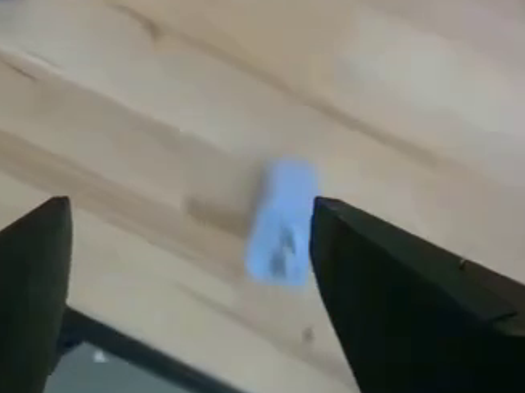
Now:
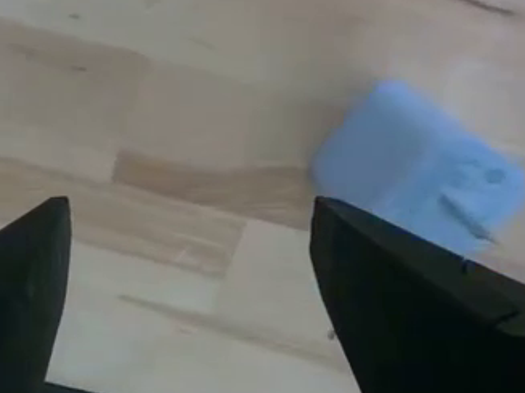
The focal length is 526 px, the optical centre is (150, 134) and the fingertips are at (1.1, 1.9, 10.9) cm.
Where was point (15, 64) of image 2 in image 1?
[140, 135]
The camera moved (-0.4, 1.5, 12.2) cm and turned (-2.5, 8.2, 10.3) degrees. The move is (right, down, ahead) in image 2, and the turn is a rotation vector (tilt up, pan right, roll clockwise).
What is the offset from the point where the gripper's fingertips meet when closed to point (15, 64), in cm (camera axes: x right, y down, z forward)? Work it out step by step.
Same point in image 1: (140, 135)
Lens distortion: small
Corrected for the turn = (140, 135) rotated by (2.5, -8.2, -10.3) degrees = (63, 121)
Shift in y = 121 − 64 = 57 px
Pixels from centre = 121 − 134 = -13 px
Depth = (focal length × move down − pixels from centre × move ahead) ÷ shift = (526 × 1.5 − (-13) × 12.2) ÷ 57 = (789 − (-158.6)) ÷ 57 = 947.6 ÷ 57 = 16.6 cm
Right of the camera = (x − centre x) × depth ÷ focal length = (15 − 150) × 16.6 ÷ 526 = -4.3 cm
Down from the camera = (y − centre y) × depth ÷ focal length = (64 − 134) × 16.6 ÷ 526 = -2.2 cm
Offset = (right, down, depth) − fingertips = (-4.3, -2.2, 16.6) − (1.1, 1.9, 10.9) = (-5.4, -4.1, 5.7) cm
Is that point where the fingertips would close? no
